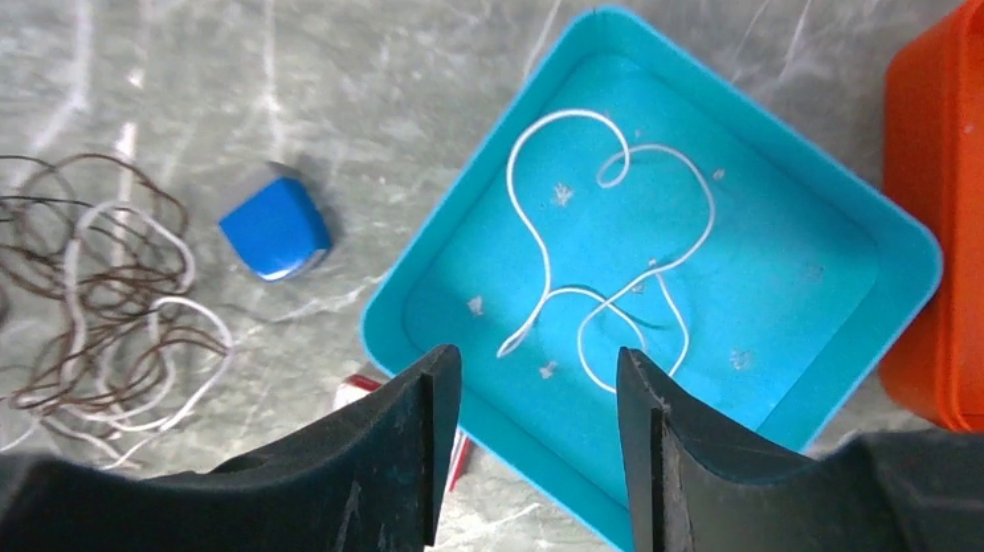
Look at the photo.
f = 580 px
Input: What does the small blue block measure across? Report lengths in cm.
Output: 4.6
Input: Camera distance of the teal bin? Report lengths in cm.
Output: 28.4
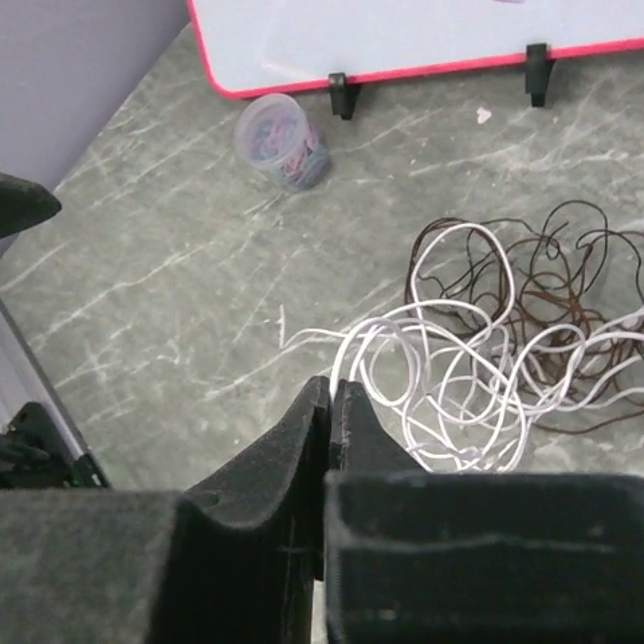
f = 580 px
Input: What does the small cup at column 281, row 146 measure across? Report lengths in cm.
Output: 5.2
Input: Camera distance of the small cup at column 281, row 146? Report lengths in cm.
Output: 44.6
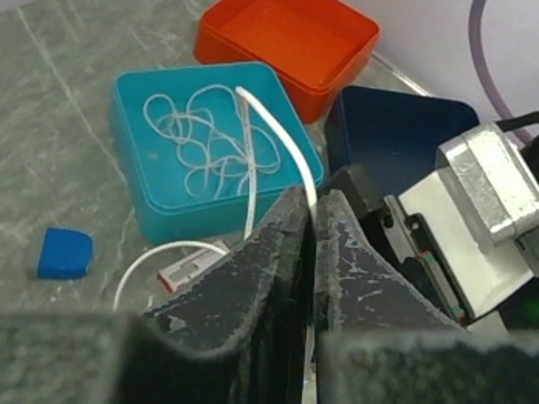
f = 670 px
Input: Camera distance of the teal bin? Report lengths in cm.
Output: 62.2
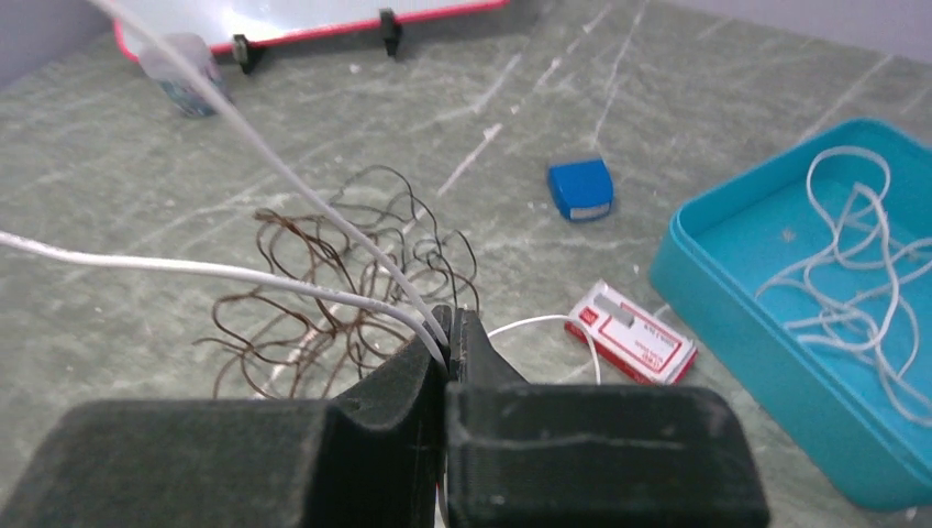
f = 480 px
Input: Camera distance of the teal bin? Report lengths in cm.
Output: 34.4
